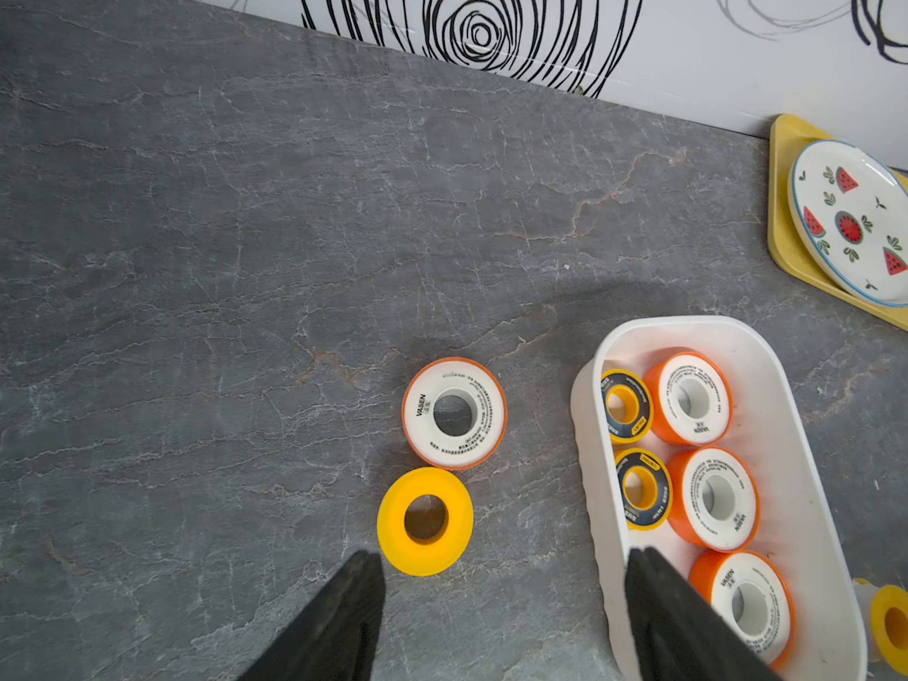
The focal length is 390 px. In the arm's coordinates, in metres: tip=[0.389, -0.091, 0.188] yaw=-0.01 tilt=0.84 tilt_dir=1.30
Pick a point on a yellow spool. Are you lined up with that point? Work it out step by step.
Yellow spool: at (421, 556)
Spot straight below the gripper: (429, 518)
Error right in the image ≈ -0.006 m
Error up in the image ≈ -0.018 m
Image right, in the arm's axes = (cos(yaw), sin(yaw)) = (cos(-0.01), sin(-0.01)) = (1.000, -0.010)
Image up, in the arm's axes = (-sin(yaw), cos(yaw)) = (0.010, 1.000)
Move = error right × image right + error up × image up = -0.006 × (1.000, -0.010) + (-0.018) × (0.010, 1.000) = (-0.006, -0.018) m
Target = tip + move = (0.389, -0.091) + (-0.006, -0.018) = (0.383, -0.109) m
Distance to move = √((-0.006)² + (-0.018)²) = 0.019 m
Lined up (within 0.02 m)? 0.019 < 0.02, so yes
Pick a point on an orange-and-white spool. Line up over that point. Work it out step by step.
Orange-and-white spool: at (685, 382)
Spot straight below the gripper: (429, 518)
Error right in the image ≈ 0.199 m
Error up in the image ≈ 0.095 m
Image right, in the arm's axes = (cos(yaw), sin(yaw)) = (cos(-0.01), sin(-0.01)) = (1.000, -0.010)
Image up, in the arm's axes = (-sin(yaw), cos(yaw)) = (0.010, 1.000)
Move = error right × image right + error up × image up = 0.199 × (1.000, -0.010) + 0.095 × (0.010, 1.000) = (0.200, 0.093) m
Target = tip + move = (0.389, -0.091) + (0.200, 0.093) = (0.589, 0.002) m
Distance to move = √(0.200² + 0.093²) = 0.221 m
Lined up to begin with (within 0.02 m)? 0.221 ≥ 0.02, so no
